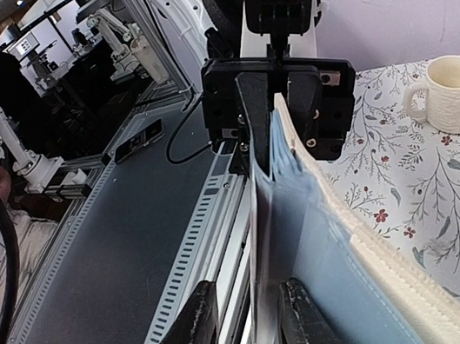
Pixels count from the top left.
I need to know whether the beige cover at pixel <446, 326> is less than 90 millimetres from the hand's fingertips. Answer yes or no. Yes.
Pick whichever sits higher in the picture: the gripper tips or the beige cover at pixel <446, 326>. The gripper tips.
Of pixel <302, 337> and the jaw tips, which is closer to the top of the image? The jaw tips.
